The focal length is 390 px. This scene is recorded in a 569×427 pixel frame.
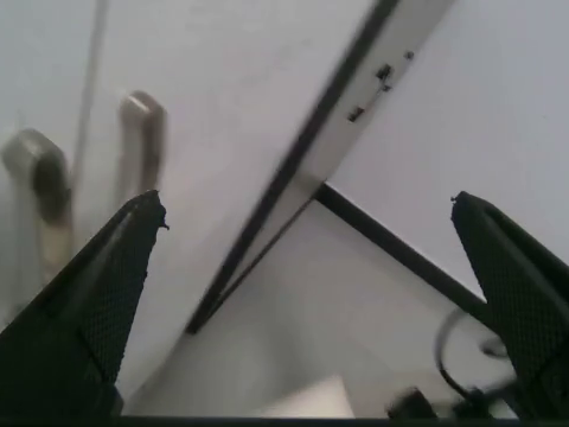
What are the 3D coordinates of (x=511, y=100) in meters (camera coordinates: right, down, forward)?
(0.554, -0.277, 0.960)

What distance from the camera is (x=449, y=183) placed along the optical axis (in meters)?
1.10

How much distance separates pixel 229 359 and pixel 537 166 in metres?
0.89

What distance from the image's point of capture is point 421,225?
1.12 metres

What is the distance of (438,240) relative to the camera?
1.12 meters

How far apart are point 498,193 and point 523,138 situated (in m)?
0.21

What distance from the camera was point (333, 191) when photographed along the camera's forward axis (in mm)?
1143

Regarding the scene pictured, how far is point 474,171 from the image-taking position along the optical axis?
1106mm

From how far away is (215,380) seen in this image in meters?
0.81

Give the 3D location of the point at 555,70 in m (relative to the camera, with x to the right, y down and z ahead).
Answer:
(0.609, -0.322, 0.885)

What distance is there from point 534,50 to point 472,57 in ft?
0.41

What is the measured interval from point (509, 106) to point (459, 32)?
0.795ft

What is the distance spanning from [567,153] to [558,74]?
0.638 feet

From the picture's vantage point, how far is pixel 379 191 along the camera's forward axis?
111.3 cm

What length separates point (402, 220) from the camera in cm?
113.2

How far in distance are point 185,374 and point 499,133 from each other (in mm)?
946

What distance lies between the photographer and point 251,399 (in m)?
0.83

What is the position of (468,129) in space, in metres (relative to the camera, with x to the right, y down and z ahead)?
(0.468, -0.213, 1.000)
